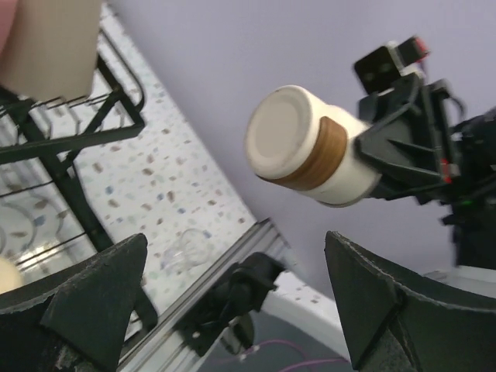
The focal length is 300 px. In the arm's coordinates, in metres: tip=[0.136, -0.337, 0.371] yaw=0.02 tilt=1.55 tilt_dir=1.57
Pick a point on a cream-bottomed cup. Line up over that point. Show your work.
Cream-bottomed cup: pixel (300, 137)
Spot straight below the gripper: (33, 356)
Offset right in the image ≈ 0.021 m
Offset up in the image ≈ 0.065 m
Image right, in the arm's axes = (cos(yaw), sin(yaw)) = (cos(0.02), sin(0.02)) = (1.000, 0.020)
Image up, in the arm's axes = (-sin(yaw), cos(yaw)) = (-0.020, 1.000)
Move = offset right × image right + offset up × image up = 0.021 × (1.000, 0.020) + 0.065 × (-0.020, 1.000) = (0.020, 0.065) m
Target = tip + move = (0.136, -0.337) + (0.020, 0.065) = (0.156, -0.272) m
Distance to move = √(0.020² + 0.065²) = 0.068 m
Lined up before moving (within 0.02 m)? 0.068 ≥ 0.02, so no
